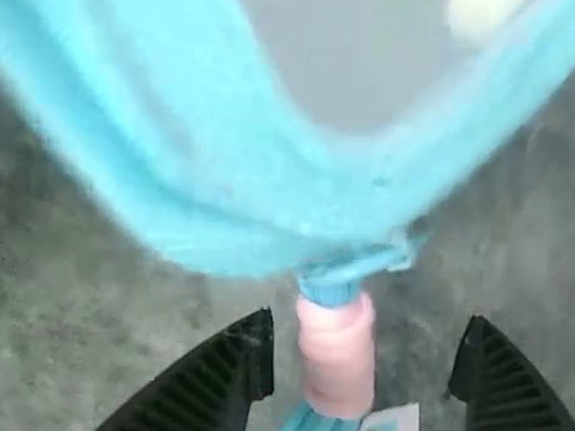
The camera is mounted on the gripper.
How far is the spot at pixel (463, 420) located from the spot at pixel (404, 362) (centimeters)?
2.4 cm.
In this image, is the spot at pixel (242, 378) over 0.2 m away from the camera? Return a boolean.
False
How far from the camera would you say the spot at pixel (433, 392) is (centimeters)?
15.1 cm.
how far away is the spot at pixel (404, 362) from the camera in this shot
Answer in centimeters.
15.1 cm.
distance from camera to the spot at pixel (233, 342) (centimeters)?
11.8 cm.
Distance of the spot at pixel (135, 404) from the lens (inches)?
3.8 in.
